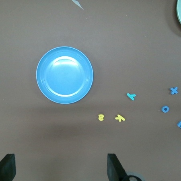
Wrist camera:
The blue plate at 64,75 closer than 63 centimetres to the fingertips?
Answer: yes
